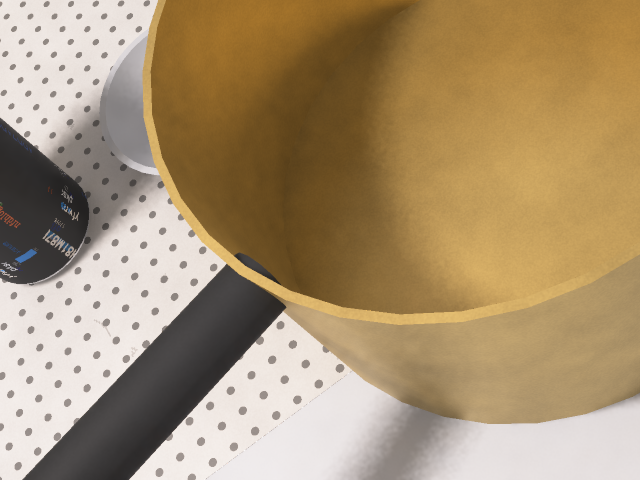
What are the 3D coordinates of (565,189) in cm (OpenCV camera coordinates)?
(9.1, -1.9, 43.7)

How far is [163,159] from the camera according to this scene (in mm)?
365

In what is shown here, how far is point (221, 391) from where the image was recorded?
0.46 metres

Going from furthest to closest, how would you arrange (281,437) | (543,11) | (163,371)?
(543,11)
(281,437)
(163,371)

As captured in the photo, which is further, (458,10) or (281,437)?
(458,10)

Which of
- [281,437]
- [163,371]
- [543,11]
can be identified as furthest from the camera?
[543,11]

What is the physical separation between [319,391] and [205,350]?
119 mm

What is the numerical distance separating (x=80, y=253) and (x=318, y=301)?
207 mm

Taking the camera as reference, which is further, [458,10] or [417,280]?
[458,10]

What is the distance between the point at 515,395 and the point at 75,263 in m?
0.21

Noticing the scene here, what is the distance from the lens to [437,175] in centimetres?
45.7

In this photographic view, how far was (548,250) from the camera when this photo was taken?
0.43 meters

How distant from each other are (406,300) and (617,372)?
93mm

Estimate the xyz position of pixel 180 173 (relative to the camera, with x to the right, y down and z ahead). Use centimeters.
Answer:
(-4.5, -2.1, 37.6)

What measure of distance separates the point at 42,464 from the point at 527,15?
0.876ft

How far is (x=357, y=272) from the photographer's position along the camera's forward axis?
0.45 m

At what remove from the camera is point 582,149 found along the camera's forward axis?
1.447ft

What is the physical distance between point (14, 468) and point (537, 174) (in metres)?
0.24

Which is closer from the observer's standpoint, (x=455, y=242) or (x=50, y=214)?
(x=455, y=242)

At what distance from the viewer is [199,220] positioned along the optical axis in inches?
13.96

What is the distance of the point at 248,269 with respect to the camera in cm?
33.8

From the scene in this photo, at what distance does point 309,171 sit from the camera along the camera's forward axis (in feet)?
1.57

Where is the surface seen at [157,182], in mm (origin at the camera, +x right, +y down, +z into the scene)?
(-70, -25, 507)
